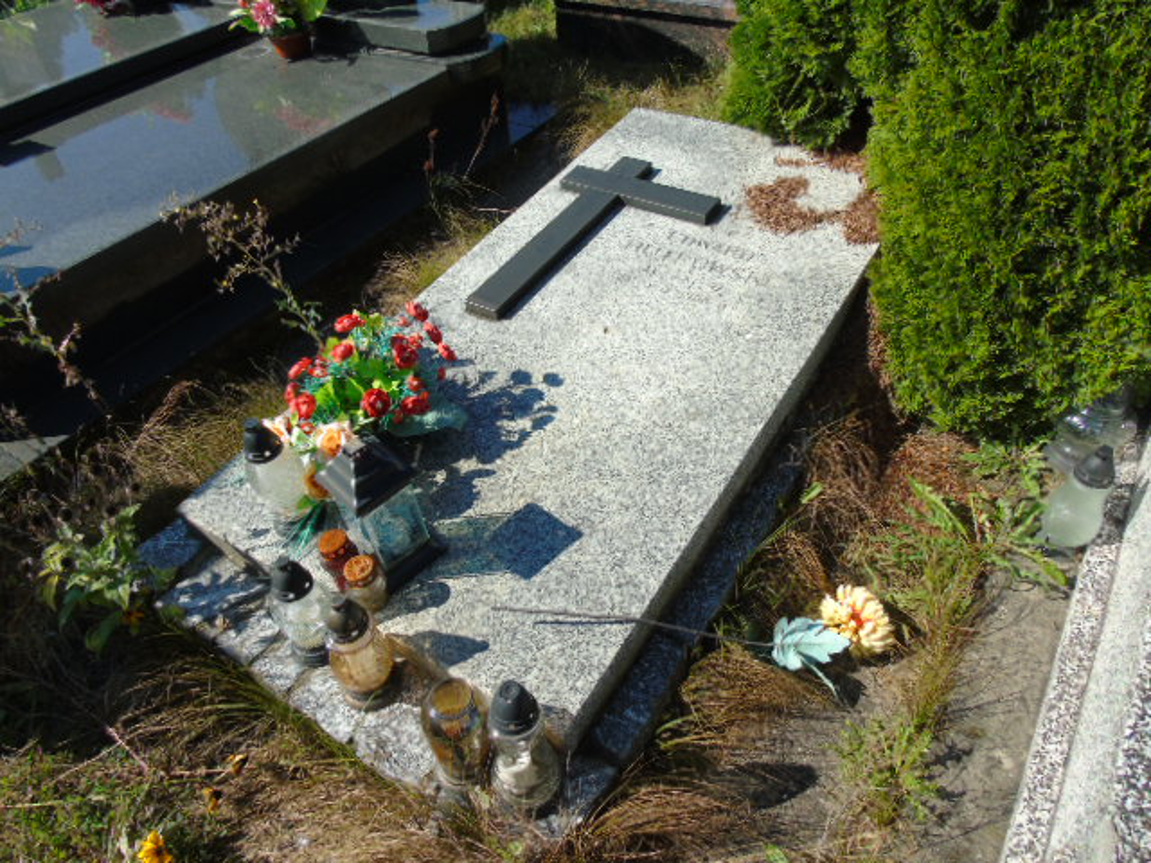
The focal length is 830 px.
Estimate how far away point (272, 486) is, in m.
1.452
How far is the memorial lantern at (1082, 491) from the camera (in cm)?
162.5
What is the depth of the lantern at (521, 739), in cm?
118.4
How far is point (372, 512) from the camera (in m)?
1.353
